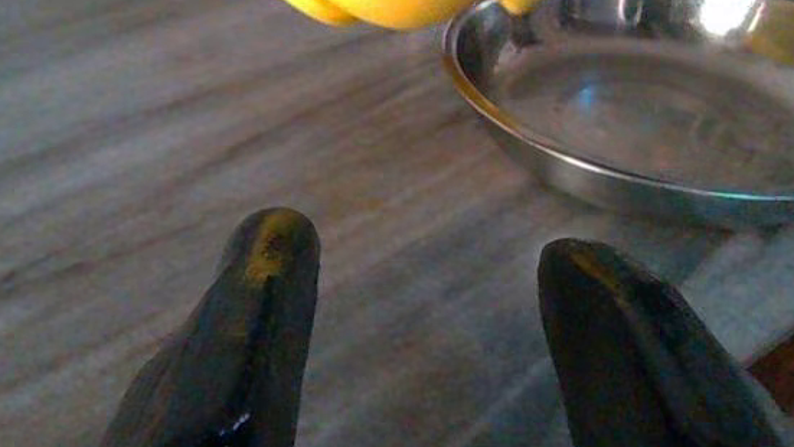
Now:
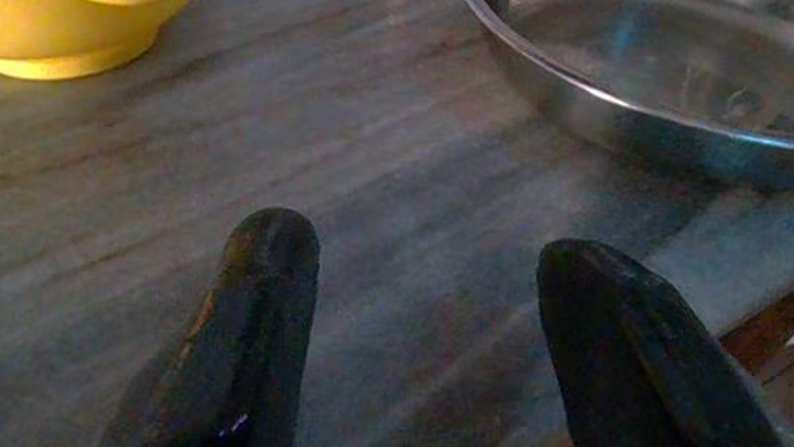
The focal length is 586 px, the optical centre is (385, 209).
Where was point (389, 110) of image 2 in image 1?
[413, 180]
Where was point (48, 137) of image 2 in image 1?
[115, 225]
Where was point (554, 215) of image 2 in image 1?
hidden
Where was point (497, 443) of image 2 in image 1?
out of view
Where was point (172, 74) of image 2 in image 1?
[217, 159]
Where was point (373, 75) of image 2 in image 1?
[397, 147]
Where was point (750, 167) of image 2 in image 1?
[747, 217]
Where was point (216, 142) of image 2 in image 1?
hidden
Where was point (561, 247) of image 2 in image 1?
on the gripper
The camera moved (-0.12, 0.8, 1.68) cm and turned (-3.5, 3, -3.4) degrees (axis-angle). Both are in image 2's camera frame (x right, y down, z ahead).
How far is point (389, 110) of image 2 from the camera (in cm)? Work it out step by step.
Same point in image 1: (413, 180)
Lens distortion: small
Corrected for the turn = (413, 180) rotated by (3.5, -3, 3.4) degrees = (385, 145)
Shift in y = 145 - 110 = 35 px
Pixels from centre = 145 - 209 = -64 px
Depth = (focal length × move down - pixels from centre × move ahead) / shift = (586 × 0.8 - (-64) × 1.68) / 35 = (468.8 - (-107.52)) / 35 = 576.32 / 35 = 16.5 cm
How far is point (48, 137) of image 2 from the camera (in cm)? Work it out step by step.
Same point in image 1: (115, 225)
Lens distortion: small
Corrected for the turn = (115, 225) rotated by (3.5, -3, 3.4) degrees = (77, 172)
Shift in y = 172 - 137 = 35 px
Pixels from centre = 172 - 209 = -37 px
Depth = (focal length × move down - pixels from centre × move ahead) / shift = (586 × 0.8 - (-37) × 1.68) / 35 = (468.8 - (-62.16)) / 35 = 530.96 / 35 = 15.2 cm
